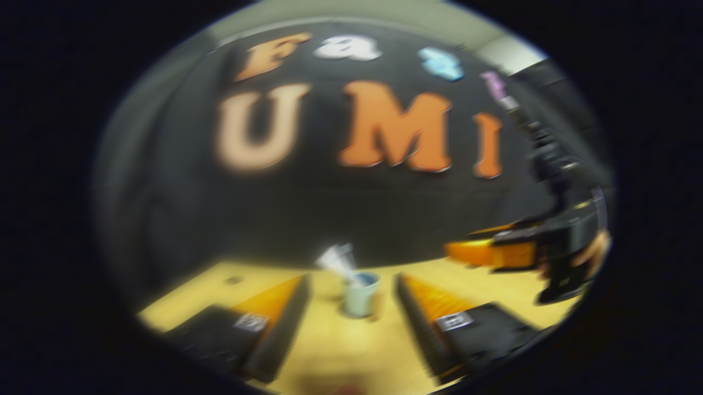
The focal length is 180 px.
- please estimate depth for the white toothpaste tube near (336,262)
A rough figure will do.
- About 324 mm.
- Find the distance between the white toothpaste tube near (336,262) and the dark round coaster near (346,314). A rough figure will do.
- Straight line: 188 mm.
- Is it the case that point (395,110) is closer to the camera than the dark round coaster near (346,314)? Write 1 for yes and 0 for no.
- 0
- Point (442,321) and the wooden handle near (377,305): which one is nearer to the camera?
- Pretty sure it's point (442,321).
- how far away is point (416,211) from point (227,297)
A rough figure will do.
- I get 688 mm.
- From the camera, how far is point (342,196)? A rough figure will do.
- I'd estimate 534 mm.
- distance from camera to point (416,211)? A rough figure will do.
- Looks like 579 mm.
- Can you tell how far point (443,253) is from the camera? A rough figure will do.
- Close to 640 mm.
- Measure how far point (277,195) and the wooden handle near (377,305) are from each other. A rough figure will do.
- roughly 435 mm
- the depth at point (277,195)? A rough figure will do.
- It's roughly 503 mm from the lens.
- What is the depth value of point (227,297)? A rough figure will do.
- Its depth is about 342 mm.
